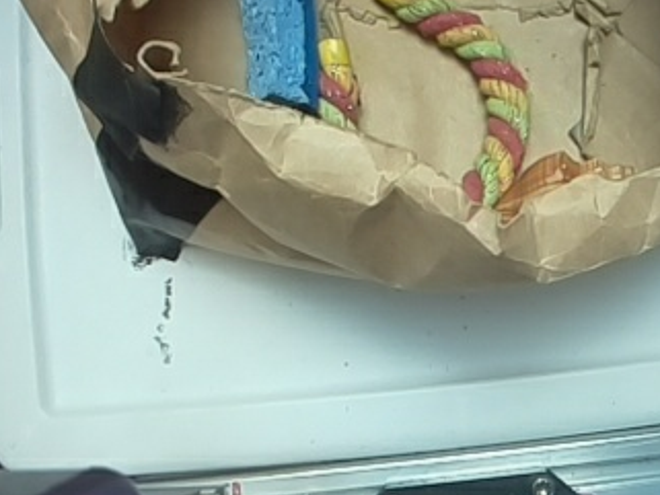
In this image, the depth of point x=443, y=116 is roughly eleven inches.
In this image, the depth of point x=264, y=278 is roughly twelve inches.
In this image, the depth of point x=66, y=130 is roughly twelve inches.
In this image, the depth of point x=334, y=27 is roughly eleven inches.
